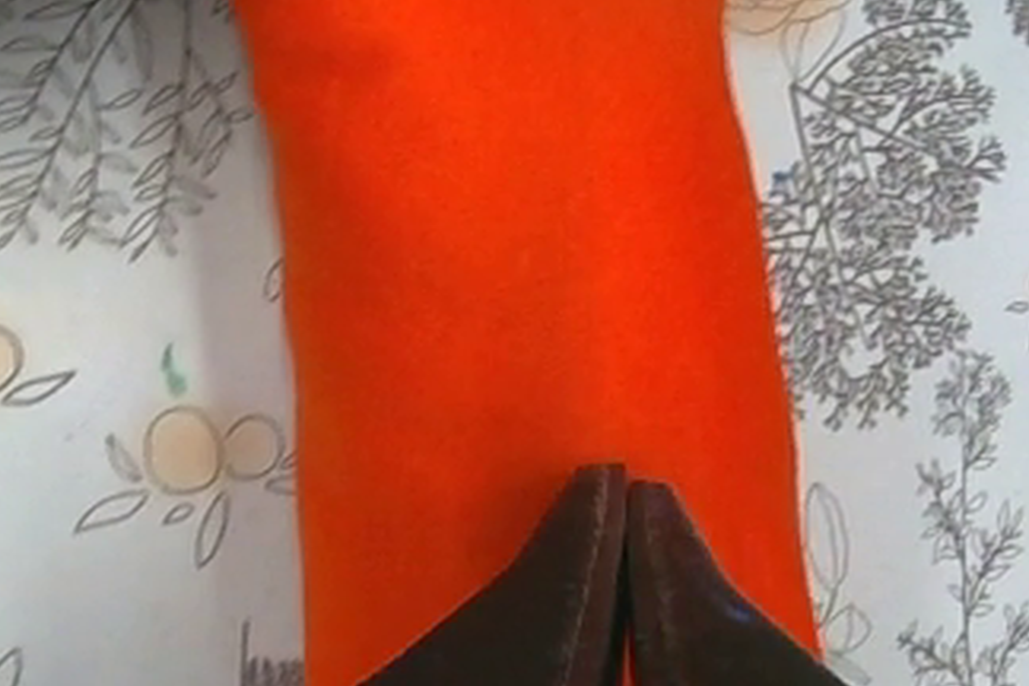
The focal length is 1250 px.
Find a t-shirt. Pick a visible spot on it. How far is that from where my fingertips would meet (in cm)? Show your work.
Where the fingertips would meet: pixel (624, 505), depth ~ 14.9 cm
T-shirt: pixel (487, 217), depth ~ 15.2 cm
Forward = object depth - fingertip depth = 15.2 - 14.9 = 0.3 cm
Right of the fingertips ~ -1.7 cm
Down from the fingertips ~ -3.5 cm
Straight-line distance = sqrt(forward**2 + right**2 + down**2) = sqrt(0.3**2 + (-1.7)**2 + (-3.5)**2) = 3.9 cm
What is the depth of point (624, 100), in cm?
16.3
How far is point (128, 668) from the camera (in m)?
0.184
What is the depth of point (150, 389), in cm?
18.1
